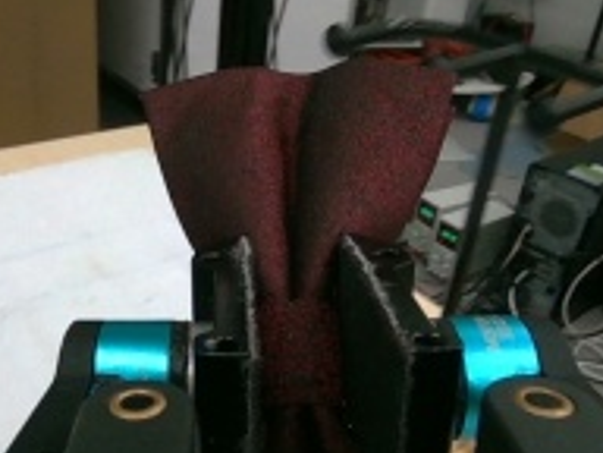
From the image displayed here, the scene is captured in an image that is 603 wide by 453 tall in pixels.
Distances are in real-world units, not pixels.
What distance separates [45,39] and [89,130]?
0.307 m

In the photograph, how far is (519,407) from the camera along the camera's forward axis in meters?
0.070

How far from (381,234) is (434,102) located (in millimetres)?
26

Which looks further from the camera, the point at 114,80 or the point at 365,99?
the point at 114,80

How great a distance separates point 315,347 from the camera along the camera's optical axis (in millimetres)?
109

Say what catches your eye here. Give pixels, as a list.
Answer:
- bow tie (299,162)

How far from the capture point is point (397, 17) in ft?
10.224

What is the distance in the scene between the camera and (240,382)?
0.079 m

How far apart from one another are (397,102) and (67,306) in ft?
1.097

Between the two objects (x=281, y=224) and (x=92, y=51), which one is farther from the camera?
(x=92, y=51)

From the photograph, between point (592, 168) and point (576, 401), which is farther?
point (592, 168)

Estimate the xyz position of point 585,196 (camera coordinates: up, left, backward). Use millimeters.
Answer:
(59, -581, -1488)

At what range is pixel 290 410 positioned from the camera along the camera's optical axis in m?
0.104

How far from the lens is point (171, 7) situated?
1235 mm

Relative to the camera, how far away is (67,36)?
73.44 inches

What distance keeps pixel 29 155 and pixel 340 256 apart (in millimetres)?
594

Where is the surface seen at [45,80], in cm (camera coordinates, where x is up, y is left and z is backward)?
(41.1, 72.1, -187.7)

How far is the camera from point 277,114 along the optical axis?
0.128 m
